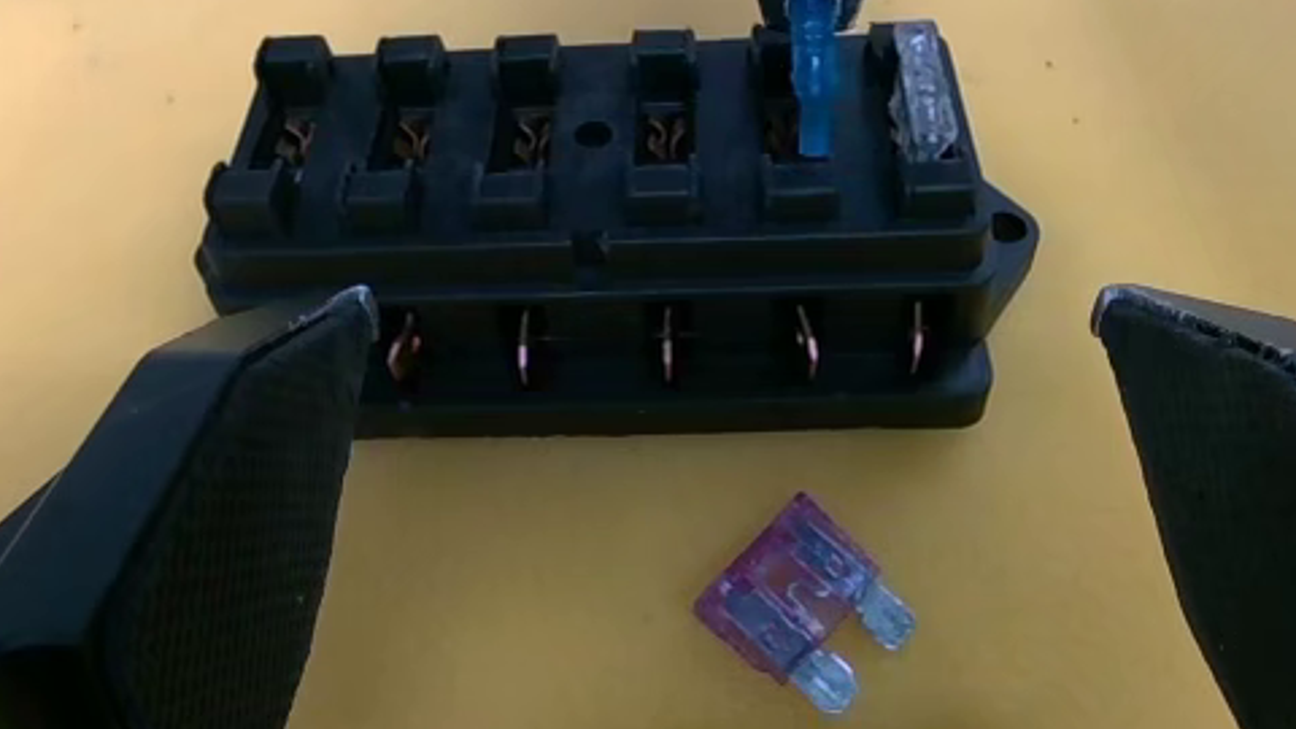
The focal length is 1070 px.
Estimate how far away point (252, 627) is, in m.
0.073
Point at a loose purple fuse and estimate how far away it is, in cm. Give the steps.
Position in the image: (800, 600)
Edge pixels: (753, 669), (868, 554)
Size in pixels = √((868 - 753)² + (669 - 554)²) = 163 px
True size ≈ 1.8 cm
Depth = focal length · true size / size in pixels = 1070 · 1.8 / 163 = 11.8 cm
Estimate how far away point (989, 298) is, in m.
0.123
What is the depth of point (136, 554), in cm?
6.0
